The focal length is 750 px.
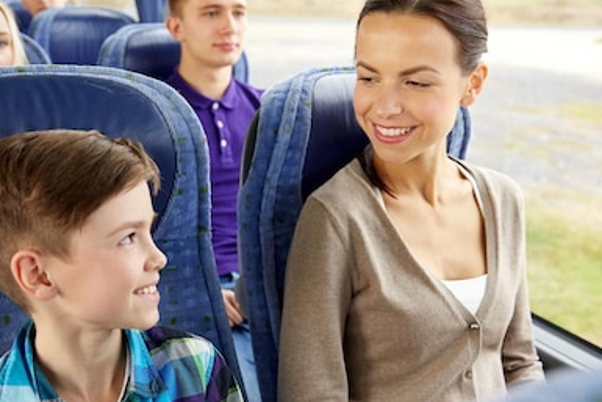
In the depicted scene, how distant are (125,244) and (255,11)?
91.5 inches

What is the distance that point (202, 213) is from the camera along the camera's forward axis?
145 centimetres

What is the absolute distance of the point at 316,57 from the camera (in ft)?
9.77

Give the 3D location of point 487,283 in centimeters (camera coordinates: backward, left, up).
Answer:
(-150, -37, -16)

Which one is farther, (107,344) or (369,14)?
(369,14)

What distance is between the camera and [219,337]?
4.80 ft

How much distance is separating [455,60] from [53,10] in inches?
133

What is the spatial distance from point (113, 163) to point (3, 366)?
34 centimetres

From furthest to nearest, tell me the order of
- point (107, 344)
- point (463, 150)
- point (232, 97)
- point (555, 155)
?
1. point (232, 97)
2. point (555, 155)
3. point (463, 150)
4. point (107, 344)

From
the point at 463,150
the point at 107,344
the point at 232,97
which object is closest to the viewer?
the point at 107,344

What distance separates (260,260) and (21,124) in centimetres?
55

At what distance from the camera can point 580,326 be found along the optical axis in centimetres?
213

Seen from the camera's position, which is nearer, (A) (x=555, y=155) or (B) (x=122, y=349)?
(B) (x=122, y=349)

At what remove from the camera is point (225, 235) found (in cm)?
252

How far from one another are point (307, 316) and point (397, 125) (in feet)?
1.30

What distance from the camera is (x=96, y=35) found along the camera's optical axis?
4279 millimetres

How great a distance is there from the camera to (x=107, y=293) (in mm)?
1129

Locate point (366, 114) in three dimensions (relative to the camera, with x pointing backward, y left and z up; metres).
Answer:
(-1.46, -0.13, 0.16)

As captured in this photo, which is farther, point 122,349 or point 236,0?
point 236,0

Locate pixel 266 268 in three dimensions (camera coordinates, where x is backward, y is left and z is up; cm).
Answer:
(-153, 7, -14)

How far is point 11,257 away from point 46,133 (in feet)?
0.65

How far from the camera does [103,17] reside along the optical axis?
14.1ft

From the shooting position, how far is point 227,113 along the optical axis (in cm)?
270
